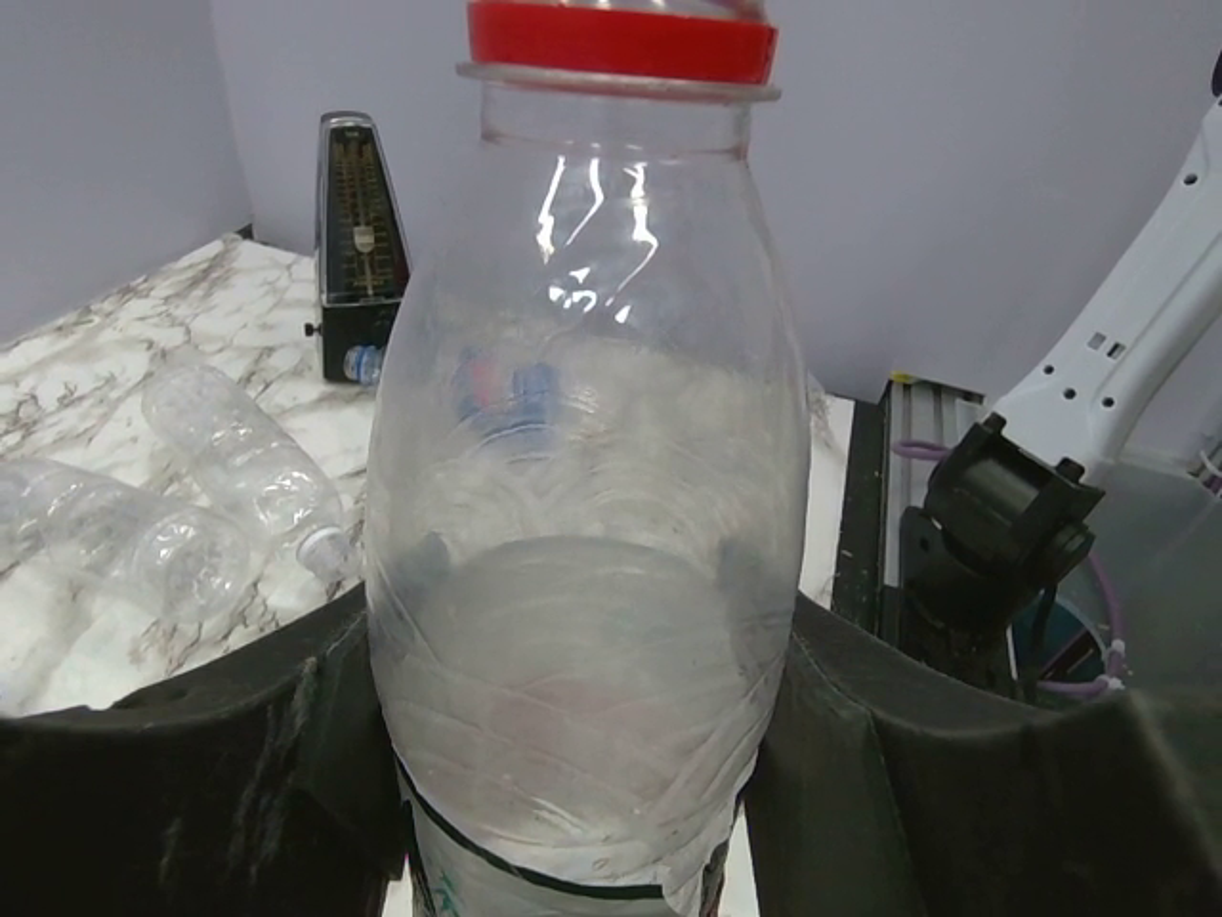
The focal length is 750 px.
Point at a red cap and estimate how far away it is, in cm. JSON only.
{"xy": [663, 46], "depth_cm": 6.7}
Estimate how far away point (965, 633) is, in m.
0.487
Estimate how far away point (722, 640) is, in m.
0.083
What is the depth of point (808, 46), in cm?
60.2
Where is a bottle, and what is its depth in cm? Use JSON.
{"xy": [592, 447], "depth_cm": 7.5}
